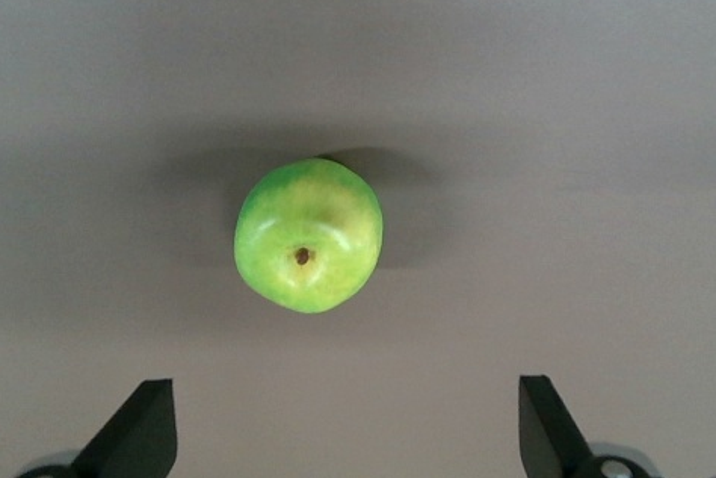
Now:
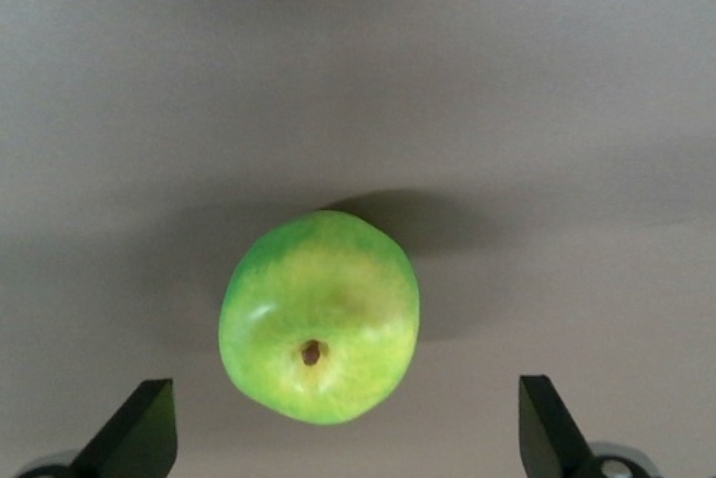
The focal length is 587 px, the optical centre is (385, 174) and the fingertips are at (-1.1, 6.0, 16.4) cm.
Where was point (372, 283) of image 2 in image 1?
[350, 208]
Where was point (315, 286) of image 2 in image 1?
[310, 206]
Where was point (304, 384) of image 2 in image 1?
[295, 279]
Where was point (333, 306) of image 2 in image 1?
[321, 222]
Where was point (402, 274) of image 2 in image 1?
[372, 206]
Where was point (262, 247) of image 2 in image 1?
[270, 179]
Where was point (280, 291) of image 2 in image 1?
[284, 208]
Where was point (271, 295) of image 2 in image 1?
[277, 211]
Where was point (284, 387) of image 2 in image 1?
[280, 280]
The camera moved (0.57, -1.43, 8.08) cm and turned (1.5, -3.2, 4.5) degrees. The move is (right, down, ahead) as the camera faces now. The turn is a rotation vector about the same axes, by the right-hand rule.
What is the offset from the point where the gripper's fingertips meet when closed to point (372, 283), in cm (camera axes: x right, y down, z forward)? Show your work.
In image 1: (350, 208)
Lens distortion: small
With the camera's turn undone = (350, 208) rotated by (-1.5, 3.2, -4.5) degrees = (386, 225)
Parallax in y = 225 - 283 = -58 px
Pixels from centre = 225 - 174 = 51 px
Depth = (focal length · move down - pixels from centre · move ahead) / parallax = (587 · (-1.43) - 51 · 8.08) / (-58) = (-839.41 - 412.08) / (-58) = -1251.49 / (-58) = 21.6 cm
Right of the camera = (x - centre x) · depth / focal length = (372 - 385) · 21.6 / 587 = -0.5 cm
Down from the camera = (y - centre y) · depth / focal length = (283 - 174) · 21.6 / 587 = 4.0 cm
From the fingertips = (right, down, depth) - fingertips = (-0.5, 4.0, 21.6) - (-1.1, 6.0, 16.4) = (0.6, -2.0, 5.2) cm
Between the fingers? no
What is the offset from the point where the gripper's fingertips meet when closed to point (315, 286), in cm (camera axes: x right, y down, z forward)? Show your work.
In image 1: (310, 206)
Lens distortion: small
With the camera's turn undone = (310, 206) rotated by (-1.5, 3.2, -4.5) degrees = (346, 226)
Parallax in y = 226 - 286 = -60 px
Pixels from centre = 226 - 174 = 52 px
Depth = (focal length · move down - pixels from centre · move ahead) / parallax = (587 · (-1.43) - 52 · 8.08) / (-60) = (-839.41 - 420.16) / (-60) = -1259.57 / (-60) = 21.0 cm
Right of the camera = (x - centre x) · depth / focal length = (315 - 385) · 21.0 / 587 = -2.5 cm
Down from the camera = (y - centre y) · depth / focal length = (286 - 174) · 21.0 / 587 = 4.0 cm
From the fingertips = (right, down, depth) - fingertips = (-2.5, 4.0, 21.0) - (-1.1, 6.0, 16.4) = (-1.4, -2.0, 4.6) cm
Between the fingers? no
